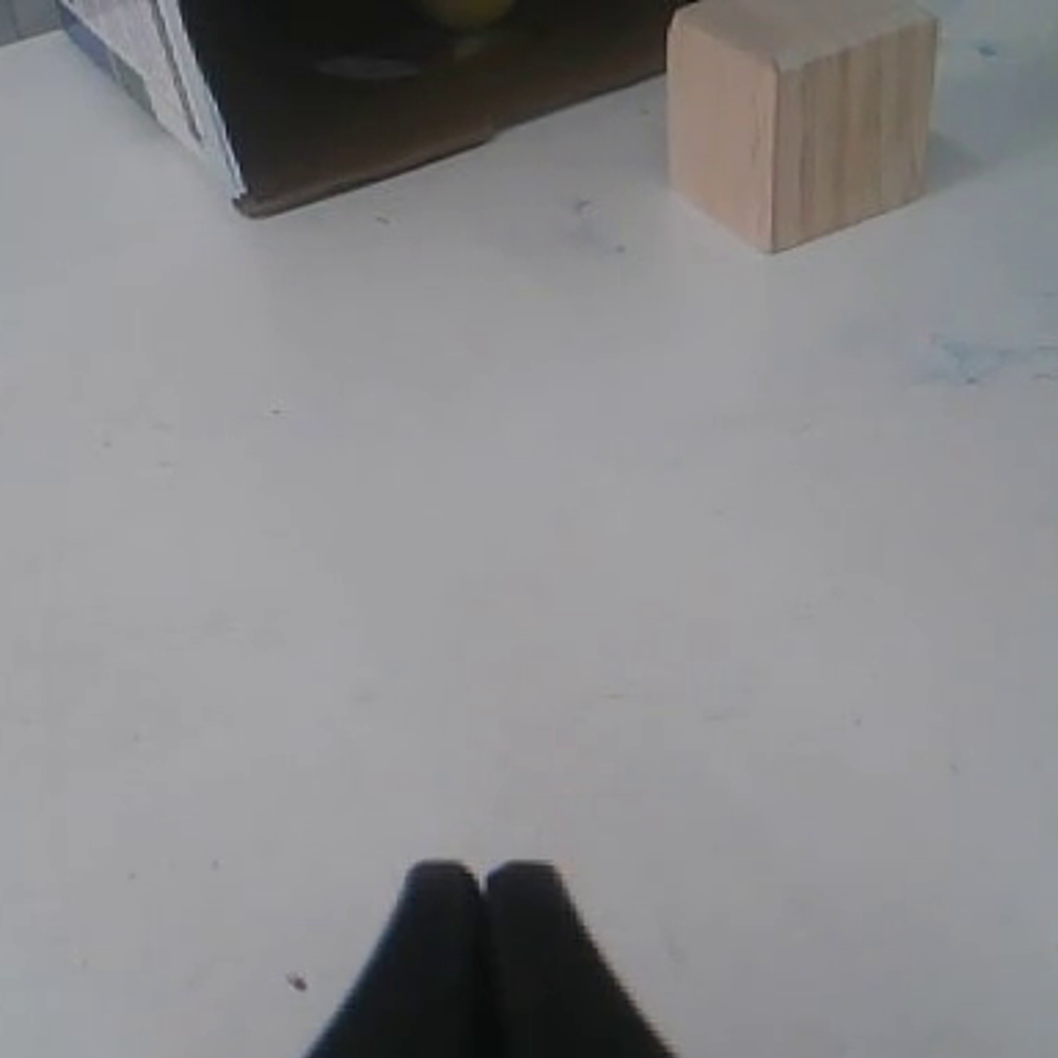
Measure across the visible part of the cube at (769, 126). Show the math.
Physical size ≈ 8.5 cm
Edge pixels: (668, 126), (929, 126)
Apparent size = 929 - 668 = 261 px
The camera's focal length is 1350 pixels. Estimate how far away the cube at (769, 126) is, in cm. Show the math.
Distance = focal length · physical size / apparent size = 1350 · 8.5 / 261 = 44.0 cm
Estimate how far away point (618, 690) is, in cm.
31.1
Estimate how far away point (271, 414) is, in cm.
41.1
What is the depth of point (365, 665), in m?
0.327
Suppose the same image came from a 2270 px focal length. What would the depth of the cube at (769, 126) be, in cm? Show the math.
Distance = focal length · physical size / apparent size = 2270 · 8.5 / 261 = 73.9 cm
